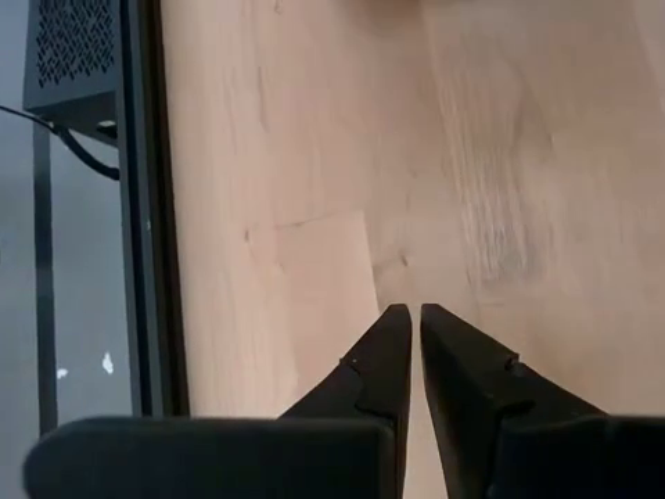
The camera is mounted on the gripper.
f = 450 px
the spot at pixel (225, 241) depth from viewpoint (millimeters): 254
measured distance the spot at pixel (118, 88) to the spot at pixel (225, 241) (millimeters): 111
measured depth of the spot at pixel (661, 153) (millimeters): 182
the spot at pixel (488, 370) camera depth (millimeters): 69
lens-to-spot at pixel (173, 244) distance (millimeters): 263
